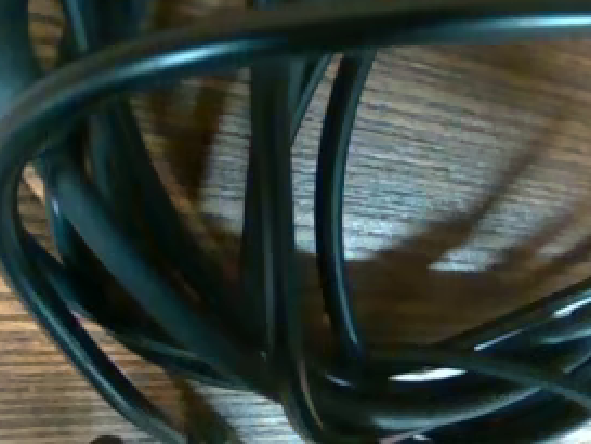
Q: How far into the scene is the spot at pixel (x=50, y=295), counting from the camera? [cm]
A: 8.0 cm.
Q: Depth estimate for the spot at pixel (x=254, y=341), please. [cm]
A: 8.9 cm.
Q: Tell me the distance from the viewpoint to the spot at pixel (x=293, y=299). [cm]
A: 8.6 cm.
Q: what depth is the spot at pixel (x=9, y=141) at
[cm]
A: 6.0 cm.
Q: Give me the depth of the spot at pixel (x=250, y=377). [cm]
A: 8.9 cm.
Q: Which is farther out, the spot at pixel (x=434, y=193) or the spot at pixel (x=139, y=226)?
A: The spot at pixel (x=434, y=193).
